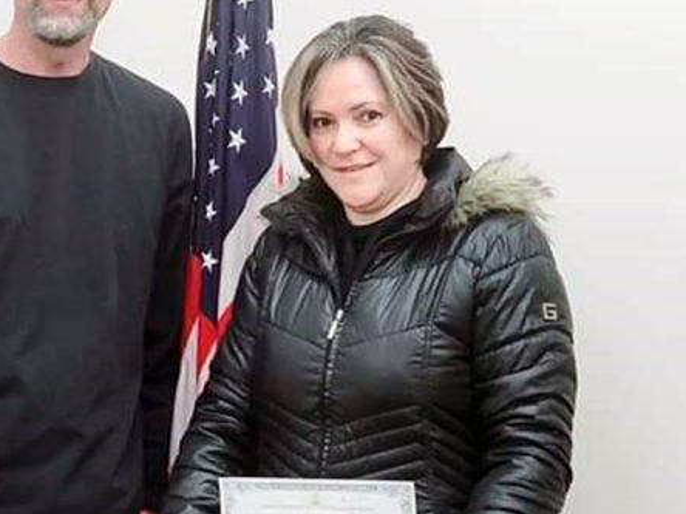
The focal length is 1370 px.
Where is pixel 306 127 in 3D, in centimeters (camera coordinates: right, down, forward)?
(-5, -18, 185)

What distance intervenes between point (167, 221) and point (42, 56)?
1.08 ft

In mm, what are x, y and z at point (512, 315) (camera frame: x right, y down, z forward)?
(208, 73, 1708)

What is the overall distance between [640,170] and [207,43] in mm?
748

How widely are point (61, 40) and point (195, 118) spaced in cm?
39

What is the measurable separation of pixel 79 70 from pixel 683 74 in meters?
0.97

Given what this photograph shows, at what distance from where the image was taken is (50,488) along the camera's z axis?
74.8 inches

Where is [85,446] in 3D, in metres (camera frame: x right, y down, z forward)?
(-0.37, 0.27, 1.94)

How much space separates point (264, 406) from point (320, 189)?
32 centimetres

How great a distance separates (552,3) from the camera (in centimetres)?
239

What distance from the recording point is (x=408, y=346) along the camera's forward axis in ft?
5.60

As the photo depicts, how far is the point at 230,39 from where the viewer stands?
7.50 feet

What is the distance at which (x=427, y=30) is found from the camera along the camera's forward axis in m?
2.51

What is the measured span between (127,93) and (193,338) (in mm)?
400

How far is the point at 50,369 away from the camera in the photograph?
6.27 ft

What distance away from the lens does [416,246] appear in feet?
5.81

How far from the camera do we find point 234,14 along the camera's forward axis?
229cm

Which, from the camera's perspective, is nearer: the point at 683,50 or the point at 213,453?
the point at 213,453

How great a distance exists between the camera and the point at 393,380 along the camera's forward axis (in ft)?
5.57

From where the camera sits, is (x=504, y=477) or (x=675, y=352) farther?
(x=675, y=352)

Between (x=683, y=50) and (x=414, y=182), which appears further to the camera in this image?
(x=683, y=50)
